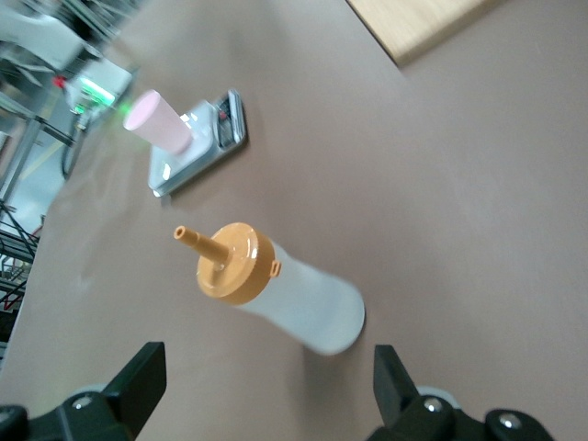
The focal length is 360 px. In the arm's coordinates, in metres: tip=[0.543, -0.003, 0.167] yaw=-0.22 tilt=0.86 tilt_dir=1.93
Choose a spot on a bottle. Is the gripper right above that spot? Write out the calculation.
Bottle: pixel (245, 271)
Going straight down, the gripper lands at: (395, 390)
Error right in the image: about -0.030 m
Error up in the image: about 0.053 m
Image right, in the arm's axes = (cos(yaw), sin(yaw)) = (cos(-0.22), sin(-0.22)) = (0.976, -0.218)
Image up, in the arm's axes = (-sin(yaw), cos(yaw)) = (0.218, 0.976)
Move = error right * image right + error up * image up = -0.030 * (0.976, -0.218) + 0.053 * (0.218, 0.976) = (-0.018, 0.058) m
New position = tip + move = (0.543, -0.003) + (-0.018, 0.058) = (0.525, 0.055) m
Distance to move = sqrt((-0.018)^2 + 0.058^2) = 0.061 m
Lined up (within 0.02 m)? 0.061 >= 0.02, so no
